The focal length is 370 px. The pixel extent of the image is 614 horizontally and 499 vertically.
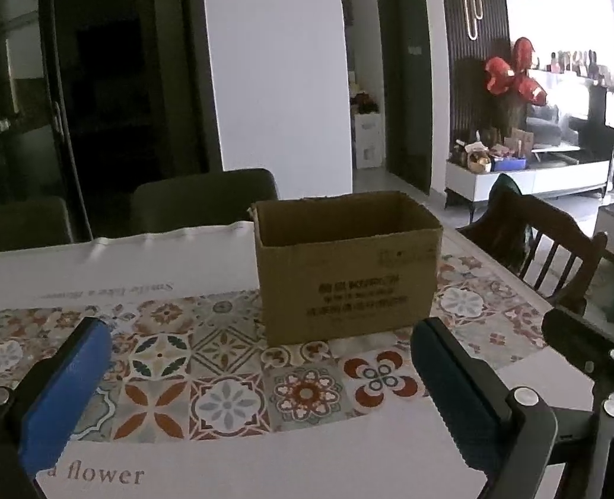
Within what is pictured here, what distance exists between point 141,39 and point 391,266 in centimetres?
158.8

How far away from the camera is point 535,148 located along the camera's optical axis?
8.449 feet

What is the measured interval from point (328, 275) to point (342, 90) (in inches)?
51.29

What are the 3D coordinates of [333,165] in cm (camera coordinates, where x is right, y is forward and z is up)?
(12.7, 164.8, 38.2)

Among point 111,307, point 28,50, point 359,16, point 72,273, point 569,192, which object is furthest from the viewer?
point 359,16

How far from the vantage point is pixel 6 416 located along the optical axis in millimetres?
57

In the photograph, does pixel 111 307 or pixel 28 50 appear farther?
pixel 28 50

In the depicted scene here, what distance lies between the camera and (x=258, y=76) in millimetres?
1384

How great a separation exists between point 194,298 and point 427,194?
9.304 ft

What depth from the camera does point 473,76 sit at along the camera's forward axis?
2333 millimetres

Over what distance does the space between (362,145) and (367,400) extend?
355.6cm

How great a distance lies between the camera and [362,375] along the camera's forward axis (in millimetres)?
419

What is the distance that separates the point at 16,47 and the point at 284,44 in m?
1.294

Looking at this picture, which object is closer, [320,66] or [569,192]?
[320,66]

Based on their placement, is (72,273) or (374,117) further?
(374,117)

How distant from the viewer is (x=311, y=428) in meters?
0.355

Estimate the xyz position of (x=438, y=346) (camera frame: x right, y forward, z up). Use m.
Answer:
(0.039, 0.101, -0.029)

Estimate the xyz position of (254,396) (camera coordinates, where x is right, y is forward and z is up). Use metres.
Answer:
(-0.057, 0.395, -0.171)

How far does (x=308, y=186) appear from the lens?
1.664 meters

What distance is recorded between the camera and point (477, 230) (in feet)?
2.744

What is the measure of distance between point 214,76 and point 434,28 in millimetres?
1939

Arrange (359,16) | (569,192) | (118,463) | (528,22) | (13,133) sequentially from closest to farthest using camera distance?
(118,463) → (13,133) → (528,22) → (569,192) → (359,16)

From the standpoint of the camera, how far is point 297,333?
0.464 meters
